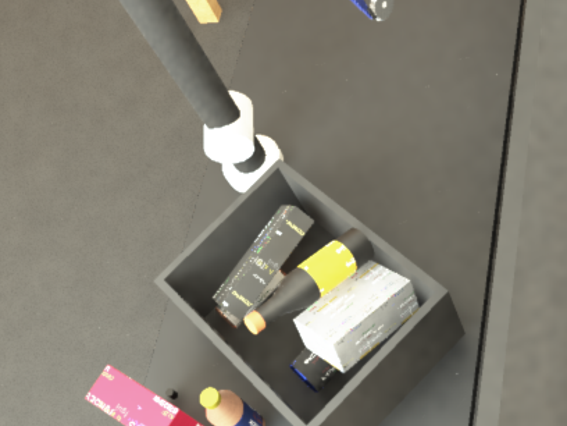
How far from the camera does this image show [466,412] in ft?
4.282

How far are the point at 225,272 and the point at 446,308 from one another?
435mm

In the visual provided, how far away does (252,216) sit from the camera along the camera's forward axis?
1.481 metres

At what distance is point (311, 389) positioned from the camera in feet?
4.480

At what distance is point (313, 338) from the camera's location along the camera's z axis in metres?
1.303

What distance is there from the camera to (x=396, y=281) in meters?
1.315

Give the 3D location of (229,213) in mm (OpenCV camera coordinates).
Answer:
(-91, 2, 1440)

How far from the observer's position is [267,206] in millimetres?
1495

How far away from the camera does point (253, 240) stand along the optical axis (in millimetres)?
1521

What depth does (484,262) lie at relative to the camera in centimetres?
142.3

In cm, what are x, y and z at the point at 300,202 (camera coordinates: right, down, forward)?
(3.2, -1.9, 154.5)

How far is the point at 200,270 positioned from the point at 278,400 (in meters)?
0.322

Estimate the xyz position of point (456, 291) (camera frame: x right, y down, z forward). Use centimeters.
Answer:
(29.3, 13.3, 141.4)

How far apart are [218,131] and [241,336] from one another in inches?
14.47

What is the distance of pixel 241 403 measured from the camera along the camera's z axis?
1.323m
